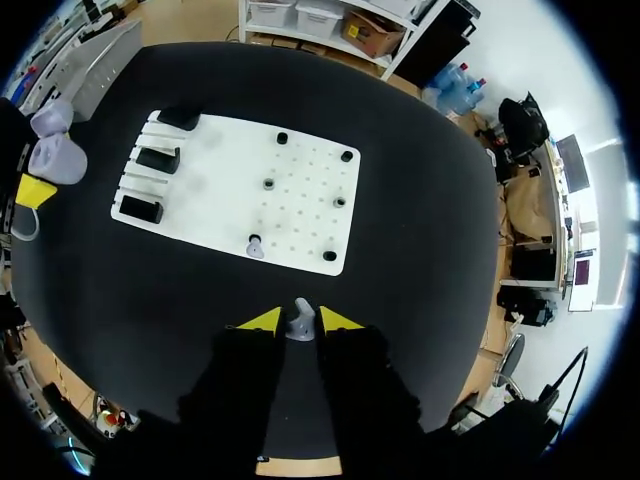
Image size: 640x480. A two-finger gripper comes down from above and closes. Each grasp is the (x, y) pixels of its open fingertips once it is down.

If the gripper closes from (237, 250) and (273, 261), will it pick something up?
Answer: Yes

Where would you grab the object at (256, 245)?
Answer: [[237, 248], [273, 244]]

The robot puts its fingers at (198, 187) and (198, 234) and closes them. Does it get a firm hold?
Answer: No

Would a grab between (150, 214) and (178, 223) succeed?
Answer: Yes

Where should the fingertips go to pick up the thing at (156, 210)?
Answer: [[147, 212], [183, 217]]

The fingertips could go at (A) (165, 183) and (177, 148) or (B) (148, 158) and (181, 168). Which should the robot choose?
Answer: A

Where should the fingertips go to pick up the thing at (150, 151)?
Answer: [[156, 181], [169, 148]]

